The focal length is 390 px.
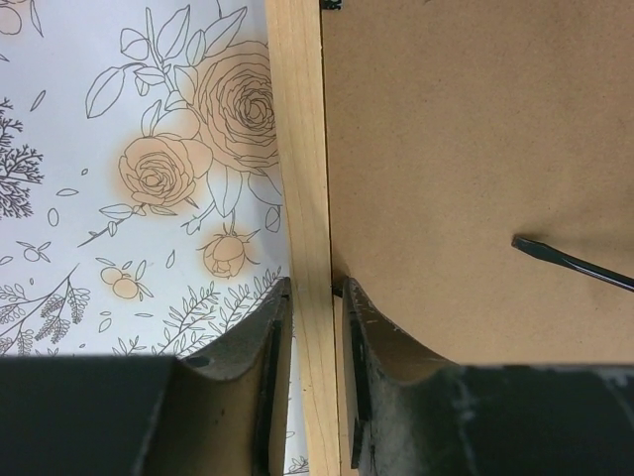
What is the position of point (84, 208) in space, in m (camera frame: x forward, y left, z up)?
(0.143, 0.089, 0.011)

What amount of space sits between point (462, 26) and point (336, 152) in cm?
5.5

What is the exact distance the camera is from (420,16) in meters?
0.12

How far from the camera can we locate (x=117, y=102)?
12.9cm

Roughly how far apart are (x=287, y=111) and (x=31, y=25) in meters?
0.08

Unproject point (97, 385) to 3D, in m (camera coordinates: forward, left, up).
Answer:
(0.033, 0.019, -0.012)

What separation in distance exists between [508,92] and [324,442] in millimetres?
163

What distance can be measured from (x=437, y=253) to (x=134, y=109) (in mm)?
121

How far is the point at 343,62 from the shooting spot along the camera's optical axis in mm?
124

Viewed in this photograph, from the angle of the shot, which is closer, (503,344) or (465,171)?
(465,171)

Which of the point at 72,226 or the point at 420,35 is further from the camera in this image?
the point at 72,226

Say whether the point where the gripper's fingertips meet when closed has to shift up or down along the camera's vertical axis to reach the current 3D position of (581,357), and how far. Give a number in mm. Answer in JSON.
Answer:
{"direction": "down", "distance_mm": 34}

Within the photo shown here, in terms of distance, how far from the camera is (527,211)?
14.5cm

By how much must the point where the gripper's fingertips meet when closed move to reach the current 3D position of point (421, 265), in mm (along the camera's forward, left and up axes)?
(4, -41, 9)

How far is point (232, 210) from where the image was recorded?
0.479 ft

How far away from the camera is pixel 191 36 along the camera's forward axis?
4.79 inches

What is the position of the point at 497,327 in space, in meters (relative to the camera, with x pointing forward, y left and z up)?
(0.166, -0.075, -0.038)

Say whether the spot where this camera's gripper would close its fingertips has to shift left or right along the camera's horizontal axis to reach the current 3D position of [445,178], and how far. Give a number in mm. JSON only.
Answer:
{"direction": "right", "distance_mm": 46}

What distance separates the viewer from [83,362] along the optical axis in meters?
0.03

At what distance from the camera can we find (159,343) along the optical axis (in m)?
0.17

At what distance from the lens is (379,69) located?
0.12m

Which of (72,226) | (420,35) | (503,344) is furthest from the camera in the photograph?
(503,344)

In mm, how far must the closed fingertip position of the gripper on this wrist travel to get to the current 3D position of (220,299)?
43

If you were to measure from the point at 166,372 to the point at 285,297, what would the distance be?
9.0cm

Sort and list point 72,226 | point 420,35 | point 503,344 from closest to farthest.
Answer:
point 420,35 → point 72,226 → point 503,344

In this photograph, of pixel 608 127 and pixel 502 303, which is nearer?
pixel 608 127

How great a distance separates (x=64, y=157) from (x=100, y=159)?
12 mm
